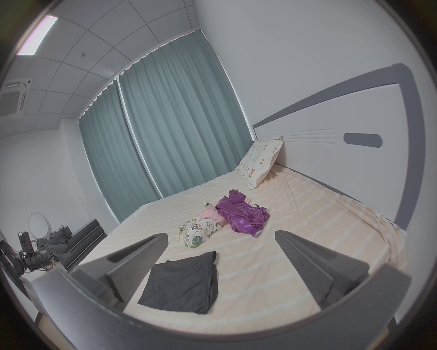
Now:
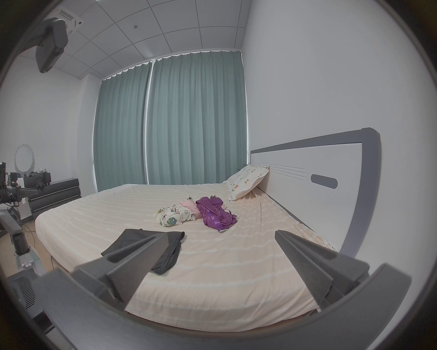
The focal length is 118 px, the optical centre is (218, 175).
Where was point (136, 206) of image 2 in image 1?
[157, 230]
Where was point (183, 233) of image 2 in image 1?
[214, 252]
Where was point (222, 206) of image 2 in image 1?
[246, 200]
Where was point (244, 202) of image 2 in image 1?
[267, 186]
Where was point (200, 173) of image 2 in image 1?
[209, 167]
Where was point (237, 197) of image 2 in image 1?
[258, 182]
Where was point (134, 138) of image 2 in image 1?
[131, 159]
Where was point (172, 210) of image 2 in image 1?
[193, 227]
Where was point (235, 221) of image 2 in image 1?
[268, 215]
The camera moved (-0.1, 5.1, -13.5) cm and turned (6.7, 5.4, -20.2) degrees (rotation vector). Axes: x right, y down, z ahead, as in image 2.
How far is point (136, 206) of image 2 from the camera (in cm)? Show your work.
Match in image 1: (157, 230)
Lens distortion: too large to triangulate
Depth ≈ 83.5 cm
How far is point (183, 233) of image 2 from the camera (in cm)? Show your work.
Match in image 1: (214, 252)
Lens distortion: too large to triangulate
Depth ≈ 50.8 cm
